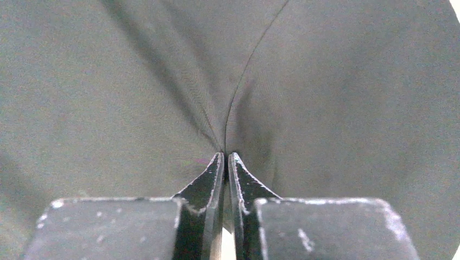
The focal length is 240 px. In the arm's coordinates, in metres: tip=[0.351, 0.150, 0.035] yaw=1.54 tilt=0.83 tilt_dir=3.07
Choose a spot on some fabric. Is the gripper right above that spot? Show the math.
Fabric: pixel (308, 85)
Spot straight below the gripper: (225, 151)
Offset right in the picture ≈ 0.062 m
Offset up in the picture ≈ 0.049 m
Picture right, in the arm's axes = (cos(yaw), sin(yaw)) = (cos(1.54), sin(1.54)) = (0.031, 1.000)
Picture up, in the arm's axes = (-sin(yaw), cos(yaw)) = (-1.000, 0.031)
Move = offset right × picture right + offset up × picture up = 0.062 × (0.031, 1.000) + 0.049 × (-1.000, 0.031) = (-0.047, 0.064) m
Target = tip + move = (0.351, 0.150) + (-0.047, 0.064) = (0.304, 0.214) m
Distance to move = √((-0.047)² + 0.064²) = 0.079 m
Lined up (within 0.02 m)? 0.079 ≥ 0.02, so no
